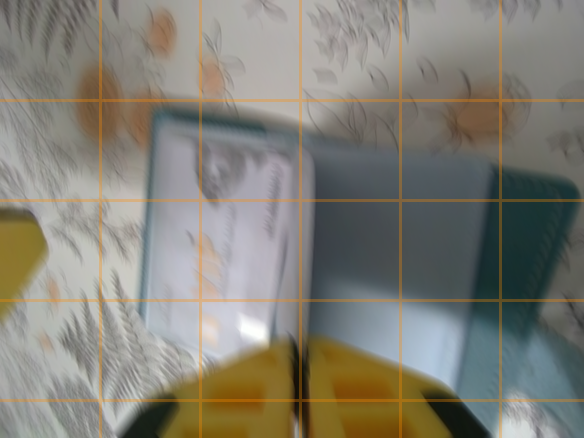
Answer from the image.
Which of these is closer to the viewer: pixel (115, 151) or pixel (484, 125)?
Pixel (484, 125) is closer to the camera.
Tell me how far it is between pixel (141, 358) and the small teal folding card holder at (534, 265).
Somewhere around 19.2 centimetres.
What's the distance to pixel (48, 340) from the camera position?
24.6 centimetres or so.
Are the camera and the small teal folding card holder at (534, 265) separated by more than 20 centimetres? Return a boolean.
false
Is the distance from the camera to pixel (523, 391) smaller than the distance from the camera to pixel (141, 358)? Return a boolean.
true
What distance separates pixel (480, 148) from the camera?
Roughly 10.5 centimetres.
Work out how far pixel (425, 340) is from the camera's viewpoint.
It's 11.6 centimetres away.
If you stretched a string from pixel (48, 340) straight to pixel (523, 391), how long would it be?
roughly 28.0 centimetres
